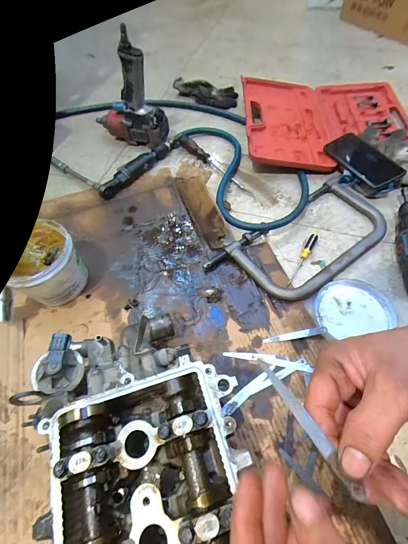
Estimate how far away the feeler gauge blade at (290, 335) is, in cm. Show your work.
Edges: (262, 341), (326, 329)
True size across the view ≈ 10.3 cm
Size in pixels = √((326 − 262)² + (341 − 329)²) = 65 px
Focal length ≈ 280 px
Distance from the camera = focal length × true size / size in pixels = 280 × 10.3 / 65 = 44.4 cm
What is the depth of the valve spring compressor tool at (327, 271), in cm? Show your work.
Edges: (253, 280), (373, 206)
True size across the view ≈ 26.6 cm
Size in pixels = √((373 − 253)² + (280 − 206)²) = 141 px
Distance from the camera = focal length × true size / size in pixels = 280 × 26.6 / 141 = 52.8 cm
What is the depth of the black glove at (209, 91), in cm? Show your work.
Edges: (172, 85), (237, 100)
True size across the view ≈ 18.9 cm
Size in pixels = √((237 − 172)² + (100 − 85)²) = 67 px
Distance from the camera = focal length × true size / size in pixels = 280 × 18.9 / 67 = 79.0 cm
